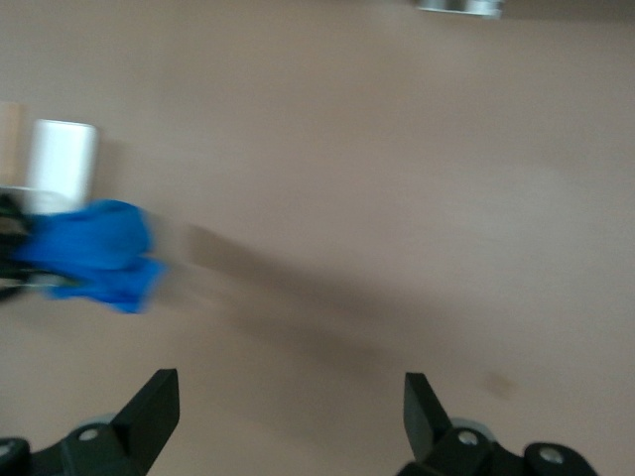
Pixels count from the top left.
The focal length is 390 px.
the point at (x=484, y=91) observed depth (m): 0.45
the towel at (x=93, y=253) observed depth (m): 0.39
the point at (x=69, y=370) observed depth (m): 0.63
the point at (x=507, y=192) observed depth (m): 0.44
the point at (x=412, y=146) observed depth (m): 0.47
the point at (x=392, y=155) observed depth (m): 0.48
